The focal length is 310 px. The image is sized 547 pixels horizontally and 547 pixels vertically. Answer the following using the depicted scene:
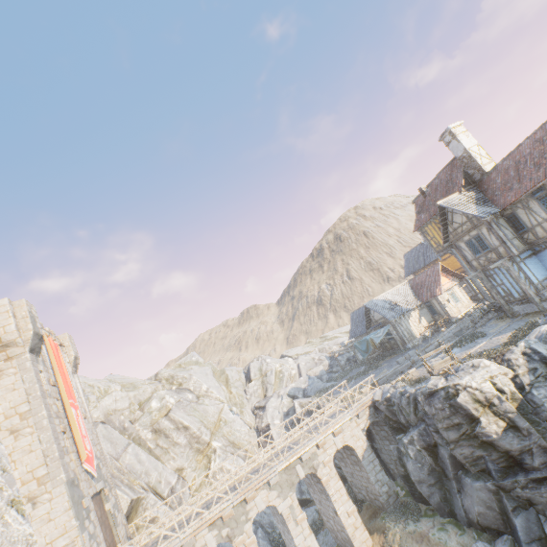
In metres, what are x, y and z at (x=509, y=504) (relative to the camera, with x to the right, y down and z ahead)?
(10.93, 10.69, 14.20)

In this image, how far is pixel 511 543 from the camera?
14.1 m

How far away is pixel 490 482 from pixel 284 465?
35.1 ft

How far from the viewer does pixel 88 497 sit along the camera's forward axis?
16.1 m

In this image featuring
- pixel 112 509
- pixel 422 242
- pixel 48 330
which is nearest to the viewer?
pixel 112 509

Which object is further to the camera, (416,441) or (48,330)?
(48,330)

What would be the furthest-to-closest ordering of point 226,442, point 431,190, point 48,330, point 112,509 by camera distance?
point 226,442
point 431,190
point 48,330
point 112,509

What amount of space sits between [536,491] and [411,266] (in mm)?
31758

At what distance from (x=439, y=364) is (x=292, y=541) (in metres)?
13.7

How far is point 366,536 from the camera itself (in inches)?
736

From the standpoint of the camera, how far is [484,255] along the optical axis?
2262 cm

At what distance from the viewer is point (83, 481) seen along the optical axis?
1633 centimetres

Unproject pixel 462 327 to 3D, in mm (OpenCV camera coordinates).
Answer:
(18794, 5403, 30400)

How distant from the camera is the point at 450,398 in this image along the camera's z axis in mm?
15838

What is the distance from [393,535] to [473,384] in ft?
34.4

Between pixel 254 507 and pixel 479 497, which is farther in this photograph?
pixel 254 507

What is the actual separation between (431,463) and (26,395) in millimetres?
21776

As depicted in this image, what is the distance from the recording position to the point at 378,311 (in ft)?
114

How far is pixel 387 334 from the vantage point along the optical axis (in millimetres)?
35334

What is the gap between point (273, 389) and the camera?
4008cm

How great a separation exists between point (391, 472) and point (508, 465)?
11.0 m

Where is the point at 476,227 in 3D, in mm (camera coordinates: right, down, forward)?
(14804, -3311, 22175)

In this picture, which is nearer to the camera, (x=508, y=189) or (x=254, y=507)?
(x=254, y=507)
